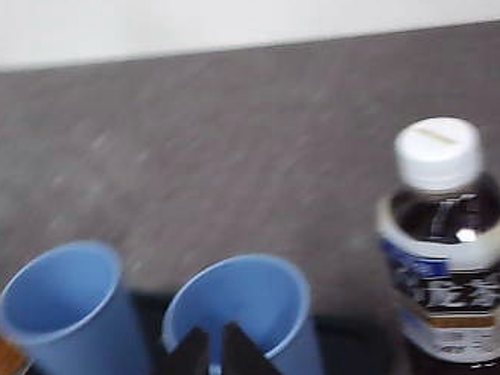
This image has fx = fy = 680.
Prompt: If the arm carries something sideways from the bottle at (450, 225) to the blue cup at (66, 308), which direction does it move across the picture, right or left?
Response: left

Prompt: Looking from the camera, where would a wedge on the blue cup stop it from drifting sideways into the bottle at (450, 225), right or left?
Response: right

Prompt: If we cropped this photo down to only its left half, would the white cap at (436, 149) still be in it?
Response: no

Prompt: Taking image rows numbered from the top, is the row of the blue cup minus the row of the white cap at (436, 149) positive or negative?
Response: positive

